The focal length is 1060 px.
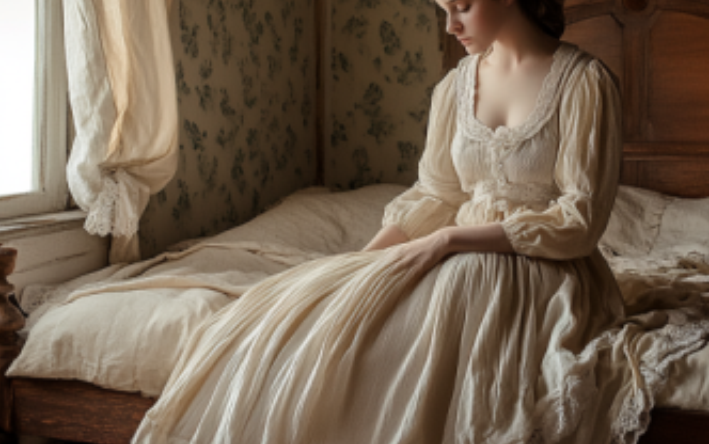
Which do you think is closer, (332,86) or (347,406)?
(347,406)

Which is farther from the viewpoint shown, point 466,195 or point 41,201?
point 41,201

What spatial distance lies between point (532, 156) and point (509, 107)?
0.46 ft

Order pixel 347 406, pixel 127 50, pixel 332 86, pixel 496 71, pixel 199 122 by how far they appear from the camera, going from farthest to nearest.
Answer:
pixel 332 86, pixel 199 122, pixel 127 50, pixel 496 71, pixel 347 406

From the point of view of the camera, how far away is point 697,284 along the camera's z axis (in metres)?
2.61

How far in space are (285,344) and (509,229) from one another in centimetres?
49

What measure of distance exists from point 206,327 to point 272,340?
11.3 inches

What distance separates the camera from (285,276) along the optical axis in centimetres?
230

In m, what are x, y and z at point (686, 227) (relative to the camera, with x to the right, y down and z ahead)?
(1.11, 0.02, 3.44)

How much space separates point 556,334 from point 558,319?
0.15 ft

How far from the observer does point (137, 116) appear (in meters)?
3.01

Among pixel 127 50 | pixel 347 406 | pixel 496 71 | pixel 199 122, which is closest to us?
pixel 347 406

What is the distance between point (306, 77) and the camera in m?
4.40

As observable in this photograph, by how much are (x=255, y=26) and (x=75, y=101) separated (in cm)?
121

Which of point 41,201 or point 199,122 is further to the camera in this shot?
point 199,122

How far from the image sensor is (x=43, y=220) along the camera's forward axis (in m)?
2.97

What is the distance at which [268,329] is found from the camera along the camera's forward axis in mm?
2085

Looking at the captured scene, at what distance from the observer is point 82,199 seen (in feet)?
9.59

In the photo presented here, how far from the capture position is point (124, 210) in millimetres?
2986

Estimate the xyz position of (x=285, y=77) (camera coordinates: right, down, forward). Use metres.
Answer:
(-0.27, -0.57, 4.22)

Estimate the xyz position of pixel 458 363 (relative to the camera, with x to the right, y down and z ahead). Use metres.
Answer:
(0.19, 0.26, 1.96)

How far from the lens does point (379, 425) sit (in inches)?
75.9

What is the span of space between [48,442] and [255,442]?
123 centimetres
